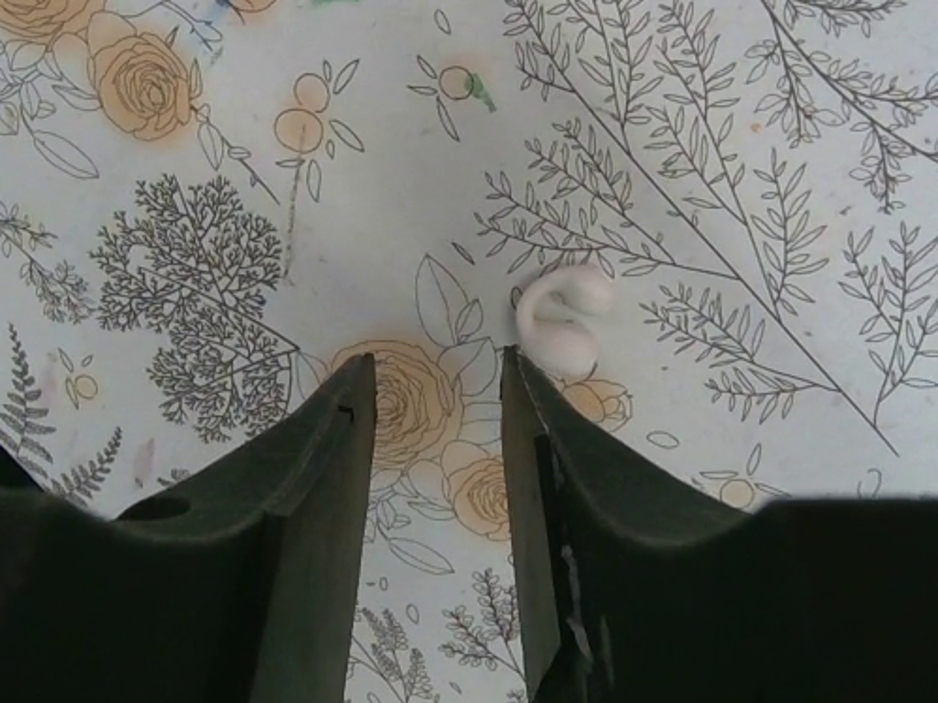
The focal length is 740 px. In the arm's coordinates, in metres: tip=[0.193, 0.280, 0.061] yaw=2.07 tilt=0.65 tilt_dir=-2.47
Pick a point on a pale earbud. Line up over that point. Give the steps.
Pale earbud: at (562, 346)
Going straight down, the gripper lands at: (463, 306)
Offset right in the image ≈ 0.026 m
Offset up in the image ≈ -0.010 m
Image right, in the arm's axes = (cos(yaw), sin(yaw)) = (cos(2.07), sin(2.07)) = (-0.479, 0.878)
Image up, in the arm's axes = (-sin(yaw), cos(yaw)) = (-0.878, -0.479)
Move = offset right * image right + offset up * image up = 0.026 * (-0.479, 0.878) + (-0.010) * (-0.878, -0.479) = (-0.004, 0.028) m
New position = tip + move = (0.193, 0.280) + (-0.004, 0.028) = (0.189, 0.308) m
Length of the move = sqrt((-0.004)^2 + 0.028^2) = 0.028 m
Already lined up (within 0.02 m)? 0.028 >= 0.02, so no
